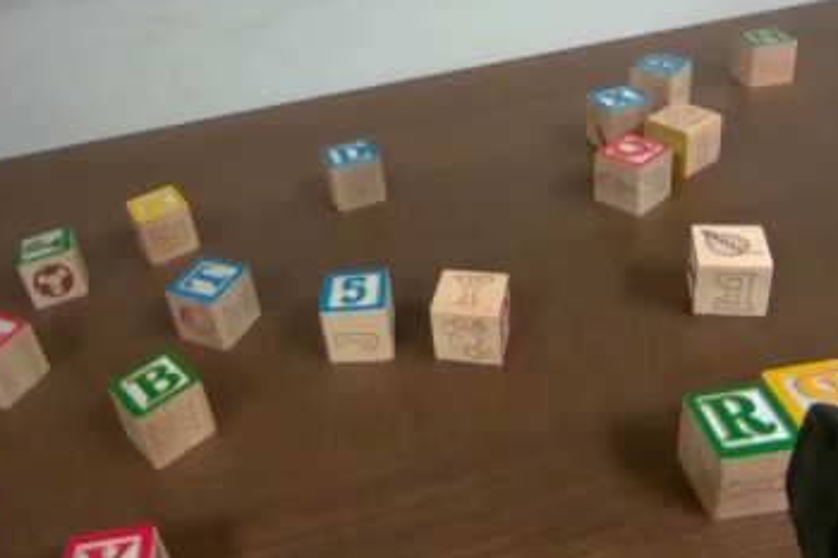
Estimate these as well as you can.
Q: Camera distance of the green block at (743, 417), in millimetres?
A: 263
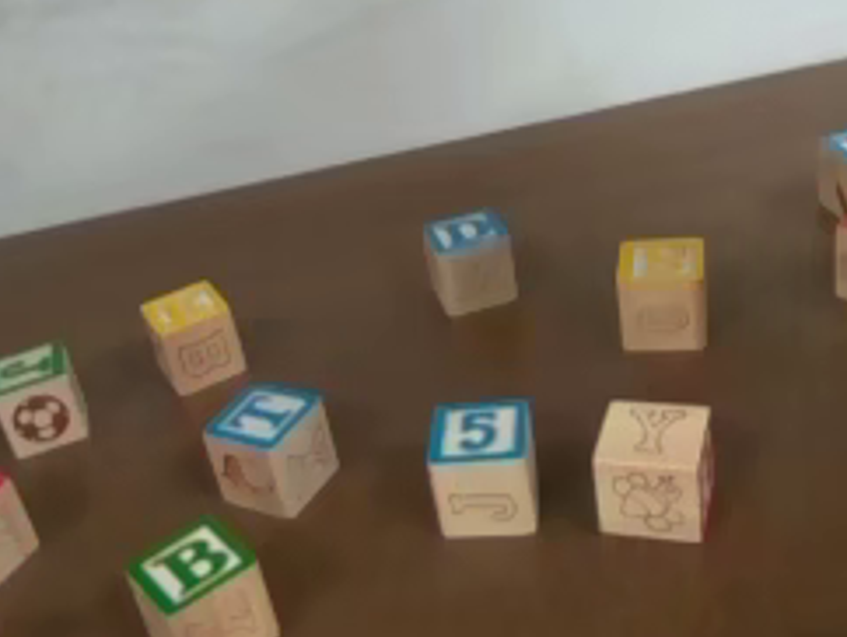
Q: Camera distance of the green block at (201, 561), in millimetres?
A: 324
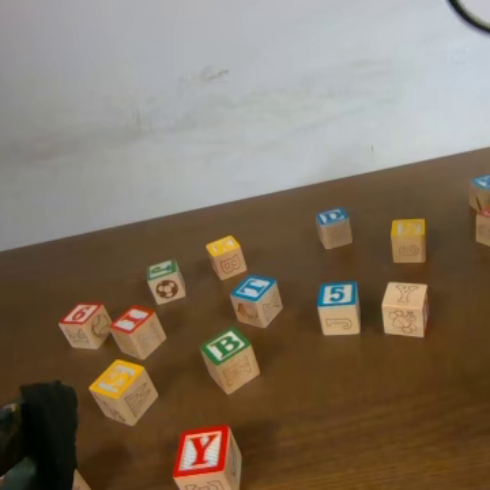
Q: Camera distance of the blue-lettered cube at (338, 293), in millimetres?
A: 352
